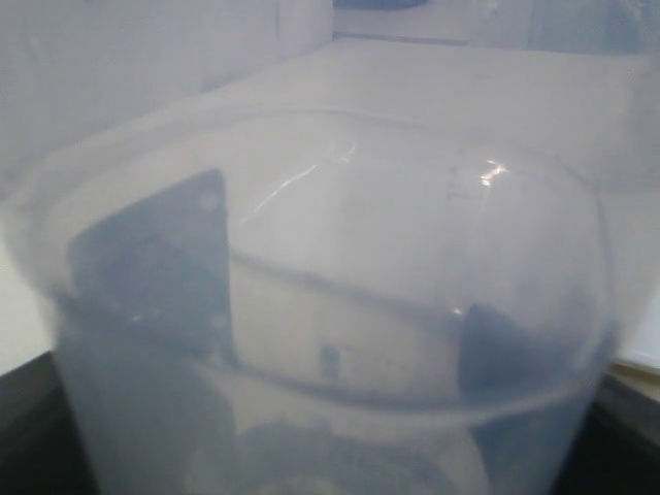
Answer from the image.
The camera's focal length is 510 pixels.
How far is point column 94, row 46 from me, looking through this camera in metres? 0.462 metres
Tell me the distance between point column 145, row 28 and point column 23, row 64. Report lengths in metres. 0.143 metres
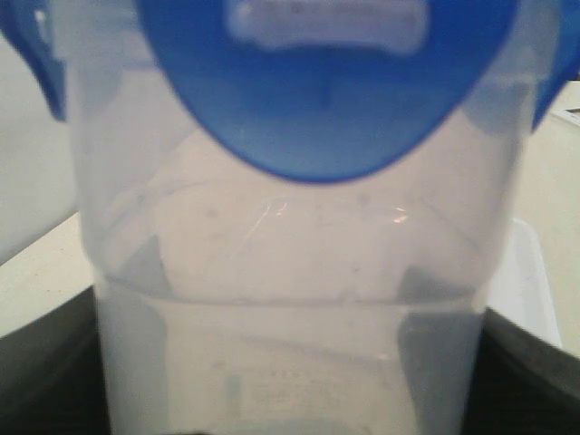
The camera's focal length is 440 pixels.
How far is point column 33, row 240 from me, looking through this camera in metres? 0.473 metres
Tell me the distance between point column 33, row 240 and point column 20, row 69. Report lengths in metres. 0.174 metres
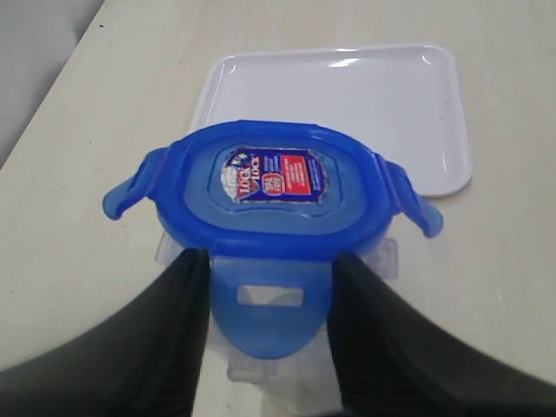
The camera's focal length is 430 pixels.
How far is point column 151, row 226 from me, looking through this camera in metres? 0.384 metres
Tell me the distance between point column 151, row 226 and point column 380, row 391. Report lengths in metres. 0.335 metres
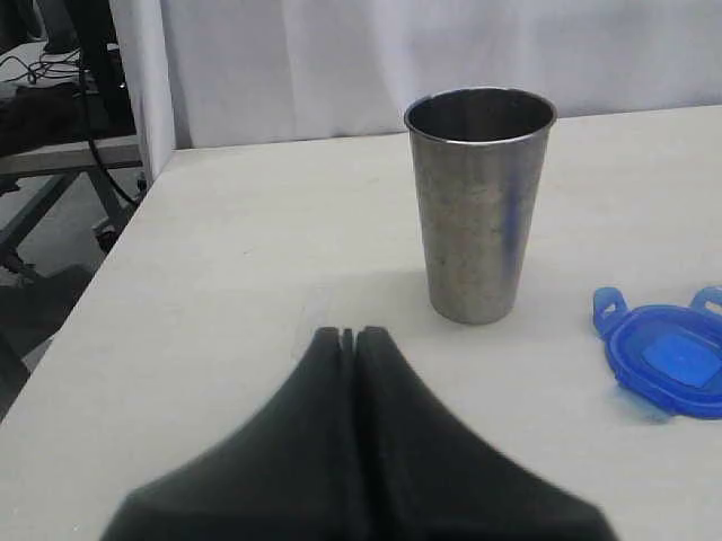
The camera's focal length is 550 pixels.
How far is point column 243, row 273 from me, looking through this camera in metres? 0.466 metres
Tell me the distance between point column 60, row 154 and point column 315, row 303. Report lengths in metres. 0.506 metres
